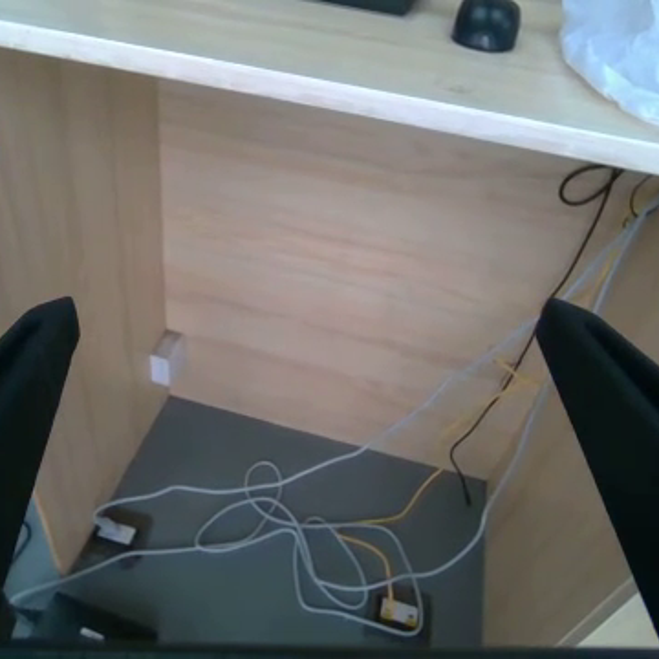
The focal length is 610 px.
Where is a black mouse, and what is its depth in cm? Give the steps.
Position in the image: (486, 26)
Edge pixels: (454, 26), (518, 26)
Apparent span = 518 - 454 = 64 px
Real span: about 4.8 cm
Distance = focal length * real span / apparent span = 610 * 4.8 / 64 = 45.8 cm
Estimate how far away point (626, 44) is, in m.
0.42
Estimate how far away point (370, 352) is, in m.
1.14
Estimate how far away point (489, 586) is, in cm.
109.4
